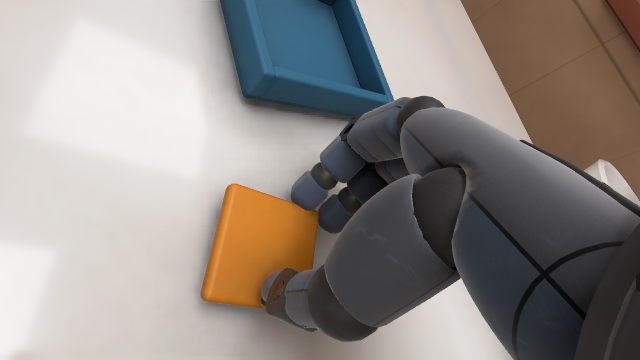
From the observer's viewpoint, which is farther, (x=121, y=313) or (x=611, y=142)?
(x=611, y=142)

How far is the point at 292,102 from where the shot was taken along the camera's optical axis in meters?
0.194

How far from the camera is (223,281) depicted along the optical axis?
12.9cm

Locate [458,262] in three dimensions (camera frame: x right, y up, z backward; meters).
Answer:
(0.027, -0.016, -0.063)

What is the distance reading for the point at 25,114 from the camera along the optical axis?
117mm

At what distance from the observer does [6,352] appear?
9.2cm

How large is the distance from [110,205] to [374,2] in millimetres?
354

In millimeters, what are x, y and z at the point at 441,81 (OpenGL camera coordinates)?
(152, 123, -407)

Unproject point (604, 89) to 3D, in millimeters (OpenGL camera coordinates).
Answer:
(771, 245, -880)

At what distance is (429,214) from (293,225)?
0.094m

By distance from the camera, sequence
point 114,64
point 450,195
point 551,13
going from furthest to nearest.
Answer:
point 551,13 > point 114,64 > point 450,195

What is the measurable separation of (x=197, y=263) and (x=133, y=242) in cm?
2.5

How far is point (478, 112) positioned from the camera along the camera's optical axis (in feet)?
1.484

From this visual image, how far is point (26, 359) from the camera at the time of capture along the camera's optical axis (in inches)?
3.69

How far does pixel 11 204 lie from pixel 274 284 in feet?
0.295

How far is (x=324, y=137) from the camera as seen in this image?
21.9 centimetres

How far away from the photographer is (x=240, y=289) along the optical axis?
13.3cm

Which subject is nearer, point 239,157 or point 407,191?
point 407,191

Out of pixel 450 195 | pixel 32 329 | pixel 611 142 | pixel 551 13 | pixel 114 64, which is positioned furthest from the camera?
pixel 551 13

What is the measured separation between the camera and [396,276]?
7.3cm

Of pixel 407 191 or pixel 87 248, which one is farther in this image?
pixel 87 248

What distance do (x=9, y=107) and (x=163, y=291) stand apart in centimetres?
8.5
